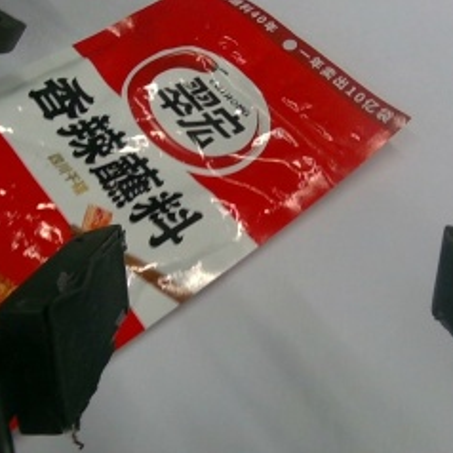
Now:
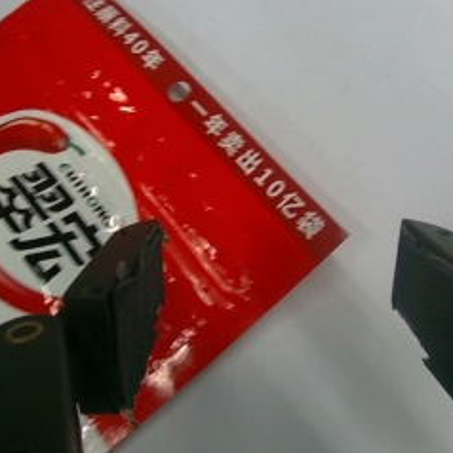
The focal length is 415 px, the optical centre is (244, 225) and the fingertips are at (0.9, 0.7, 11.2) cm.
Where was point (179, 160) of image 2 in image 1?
[293, 81]
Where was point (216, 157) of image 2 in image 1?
[318, 80]
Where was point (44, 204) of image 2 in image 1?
[200, 101]
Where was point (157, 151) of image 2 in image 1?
[277, 76]
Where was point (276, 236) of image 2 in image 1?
[363, 122]
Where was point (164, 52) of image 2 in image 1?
[277, 22]
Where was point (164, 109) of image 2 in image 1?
[281, 53]
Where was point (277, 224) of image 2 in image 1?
[362, 116]
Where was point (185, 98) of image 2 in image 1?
[294, 48]
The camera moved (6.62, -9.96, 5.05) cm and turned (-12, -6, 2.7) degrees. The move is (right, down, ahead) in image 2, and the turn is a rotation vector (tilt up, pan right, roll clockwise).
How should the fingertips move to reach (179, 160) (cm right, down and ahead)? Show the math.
In image 1: (293, 81)
Lens distortion: small
With the camera's turn undone = (293, 81) rotated by (12, 6, -2.7) degrees = (336, -33)
Shift in y = -33 - 160 = -193 px
Pixels from centre = -33 - 225 = -258 px
Depth = (focal length * move down - pixels from centre * move ahead) / shift = (415 * (-9.96) - (-258) * 5.05) / (-193) = (-4133.4 - (-1302.9)) / (-193) = -2830.5 / (-193) = 14.7 cm
Right of the camera = (x - centre x) * depth / focal length = (179 - 244) * 14.7 / 415 = -2.3 cm
Down from the camera = (y - centre y) * depth / focal length = (160 - 225) * 14.7 / 415 = -2.3 cm
Offset = (right, down, depth) - fingertips = (-2.3, -2.3, 14.7) - (0.9, 0.7, 11.2) = (-3.2, -3.0, 3.5) cm
Between the fingers? no
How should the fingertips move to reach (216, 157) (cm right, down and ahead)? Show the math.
In image 1: (318, 80)
Lens distortion: small
With the camera's turn undone = (318, 80) rotated by (12, 6, -2.7) degrees = (364, -37)
Shift in y = -37 - 157 = -194 px
Pixels from centre = -37 - 225 = -262 px
Depth = (focal length * move down - pixels from centre * move ahead) / shift = (415 * (-9.96) - (-262) * 5.05) / (-194) = (-4133.4 - (-1323.1)) / (-194) = -2810.3 / (-194) = 14.5 cm
Right of the camera = (x - centre x) * depth / focal length = (216 - 244) * 14.5 / 415 = -1.0 cm
Down from the camera = (y - centre y) * depth / focal length = (157 - 225) * 14.5 / 415 = -2.4 cm
Offset = (right, down, depth) - fingertips = (-1.0, -2.4, 14.5) - (0.9, 0.7, 11.2) = (-1.9, -3.1, 3.3) cm
Between the fingers? no
